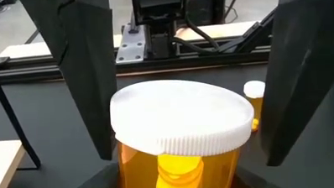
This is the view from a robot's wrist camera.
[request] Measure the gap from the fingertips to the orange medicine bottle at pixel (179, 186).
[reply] 30mm
